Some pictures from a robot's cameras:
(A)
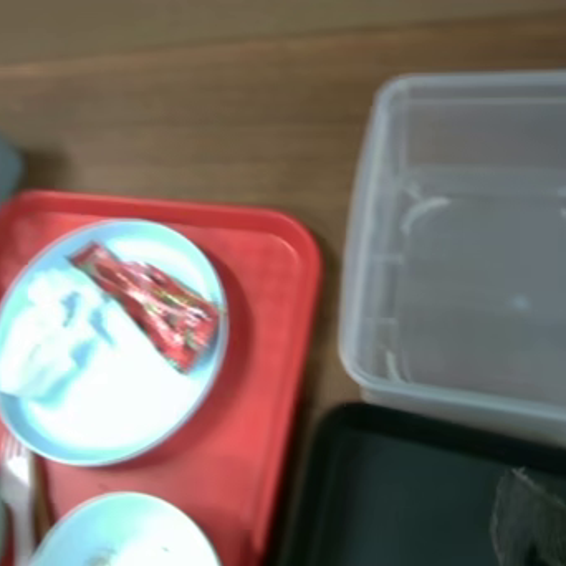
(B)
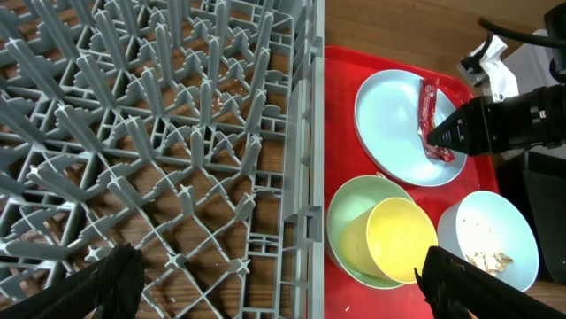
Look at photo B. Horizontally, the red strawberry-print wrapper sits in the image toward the right.
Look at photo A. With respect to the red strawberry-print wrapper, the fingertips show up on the right side of the frame.
